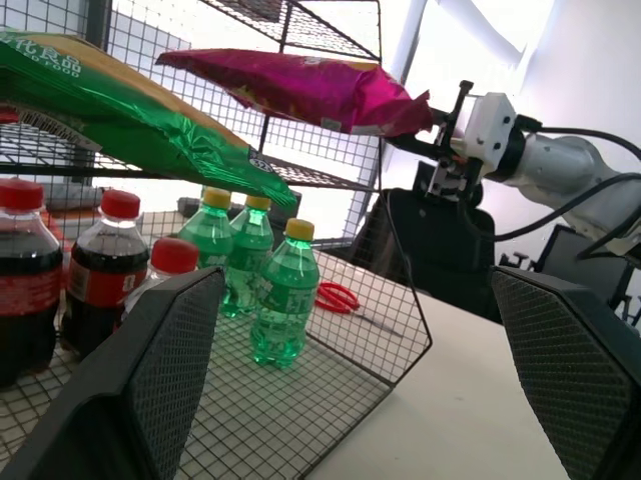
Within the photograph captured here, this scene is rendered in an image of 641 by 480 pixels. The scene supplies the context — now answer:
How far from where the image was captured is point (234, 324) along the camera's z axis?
1.558 feet

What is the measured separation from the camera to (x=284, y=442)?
32.3 cm

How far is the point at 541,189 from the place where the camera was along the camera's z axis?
362 mm

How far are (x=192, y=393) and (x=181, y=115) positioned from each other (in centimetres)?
13.7

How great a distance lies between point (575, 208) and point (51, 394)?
476mm

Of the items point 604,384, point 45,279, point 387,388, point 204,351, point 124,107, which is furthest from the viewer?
point 387,388

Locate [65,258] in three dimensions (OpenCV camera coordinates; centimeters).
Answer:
(-21.9, 1.2, 33.8)

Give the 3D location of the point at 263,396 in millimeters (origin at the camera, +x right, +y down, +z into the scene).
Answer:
(-51, 144, 370)

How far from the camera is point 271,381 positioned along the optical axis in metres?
0.40

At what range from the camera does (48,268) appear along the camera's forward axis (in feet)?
0.93

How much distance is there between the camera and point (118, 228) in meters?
0.32

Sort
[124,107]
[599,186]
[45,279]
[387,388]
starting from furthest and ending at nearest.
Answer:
[387,388] → [599,186] → [45,279] → [124,107]

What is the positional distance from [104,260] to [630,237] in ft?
1.50

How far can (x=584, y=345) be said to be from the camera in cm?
6.7

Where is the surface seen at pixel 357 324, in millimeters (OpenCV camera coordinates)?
(56, 117, 574)

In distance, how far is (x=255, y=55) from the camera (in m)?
0.29

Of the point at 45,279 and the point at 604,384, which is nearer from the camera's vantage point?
the point at 604,384

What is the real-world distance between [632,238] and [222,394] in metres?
0.40

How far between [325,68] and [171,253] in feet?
0.56

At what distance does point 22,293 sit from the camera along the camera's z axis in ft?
0.89

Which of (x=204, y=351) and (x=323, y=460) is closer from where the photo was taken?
(x=204, y=351)
